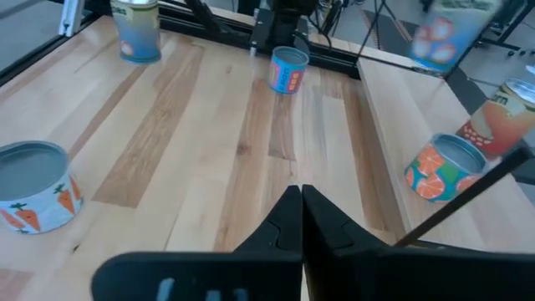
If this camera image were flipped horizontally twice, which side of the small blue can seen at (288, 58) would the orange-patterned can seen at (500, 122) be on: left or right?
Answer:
right
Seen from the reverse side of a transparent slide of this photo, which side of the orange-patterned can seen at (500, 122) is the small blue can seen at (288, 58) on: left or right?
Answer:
right
